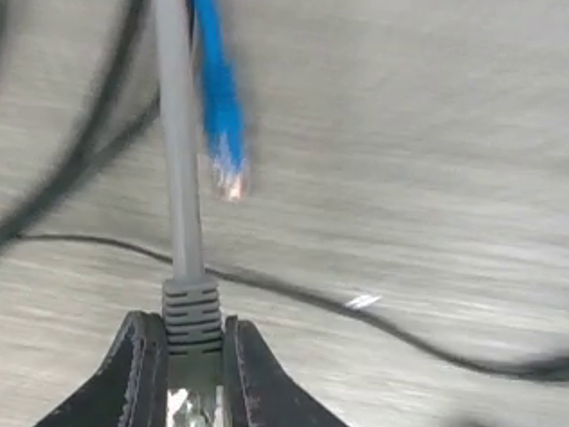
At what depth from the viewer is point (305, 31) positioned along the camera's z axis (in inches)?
9.09

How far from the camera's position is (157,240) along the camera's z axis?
235mm

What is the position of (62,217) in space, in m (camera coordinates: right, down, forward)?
(-0.075, 0.001, 0.234)

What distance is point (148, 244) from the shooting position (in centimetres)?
23.5

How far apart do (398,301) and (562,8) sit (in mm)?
105

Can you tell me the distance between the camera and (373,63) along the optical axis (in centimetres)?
23.2

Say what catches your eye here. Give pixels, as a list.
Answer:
- grey cable (162,45)
- thin black cord (568,366)

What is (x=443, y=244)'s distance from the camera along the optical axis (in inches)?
9.36

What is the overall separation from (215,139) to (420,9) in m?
0.08

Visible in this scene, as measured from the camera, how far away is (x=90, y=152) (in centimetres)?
23.1

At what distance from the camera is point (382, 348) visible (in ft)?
0.79

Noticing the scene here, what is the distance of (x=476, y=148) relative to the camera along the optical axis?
0.23 metres

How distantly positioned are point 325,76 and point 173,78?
83 mm

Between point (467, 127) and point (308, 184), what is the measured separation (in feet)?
0.18

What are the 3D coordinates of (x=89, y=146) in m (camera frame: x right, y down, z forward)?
(-0.065, -0.022, 0.231)
